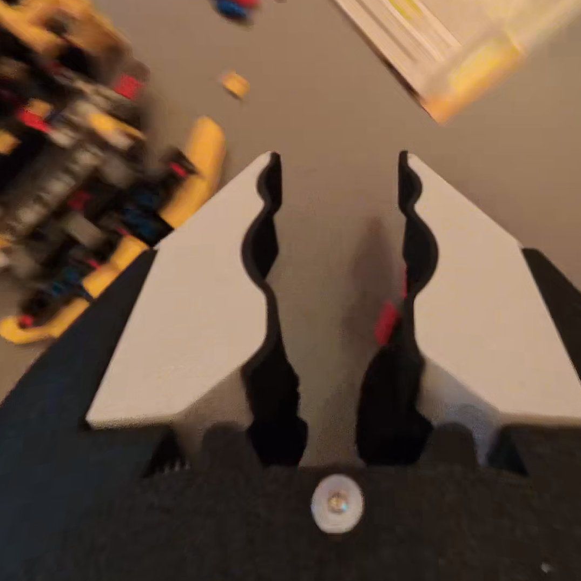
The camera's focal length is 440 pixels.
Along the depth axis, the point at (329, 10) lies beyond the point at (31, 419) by 10.0 centimetres.
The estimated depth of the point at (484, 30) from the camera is 16.1 centimetres.
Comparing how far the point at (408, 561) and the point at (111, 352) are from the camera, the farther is the point at (111, 352).
